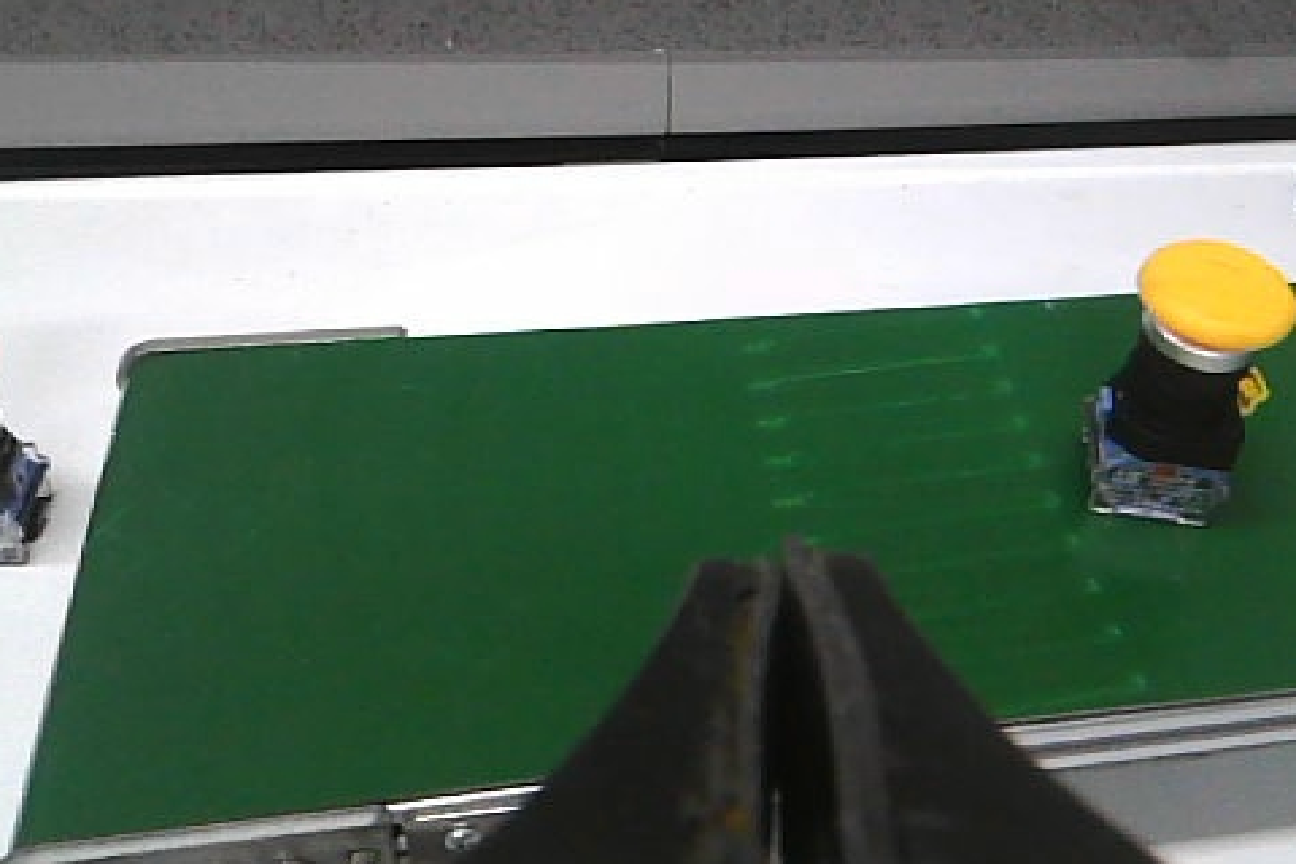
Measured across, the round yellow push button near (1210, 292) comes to 3.8 cm.
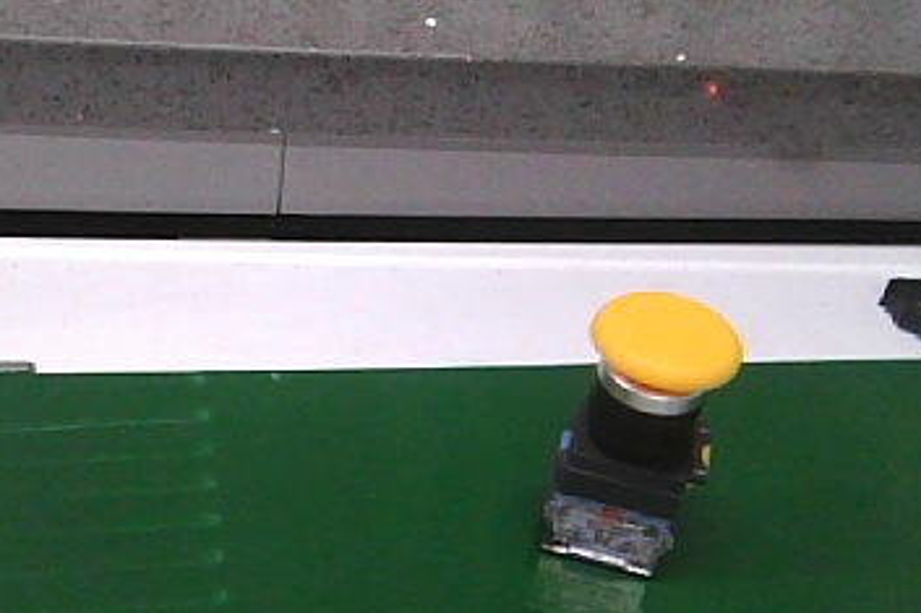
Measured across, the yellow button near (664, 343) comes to 3.7 cm.
